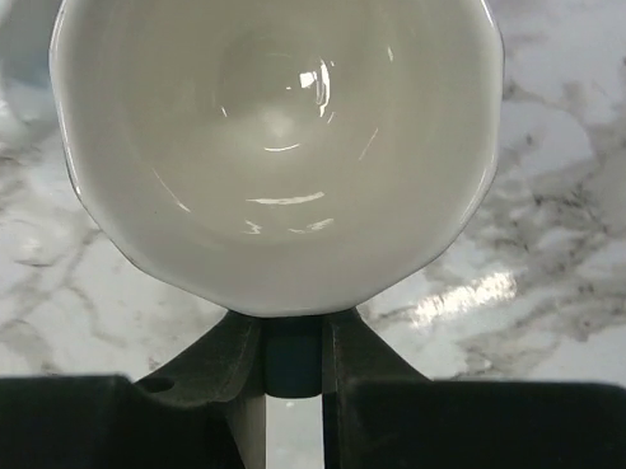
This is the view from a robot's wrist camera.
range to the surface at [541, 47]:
11.1 inches
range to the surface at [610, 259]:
11.4 inches
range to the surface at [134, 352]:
12.6 inches
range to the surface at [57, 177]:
12.4 inches
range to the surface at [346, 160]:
4.5 inches
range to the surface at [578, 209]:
11.3 inches
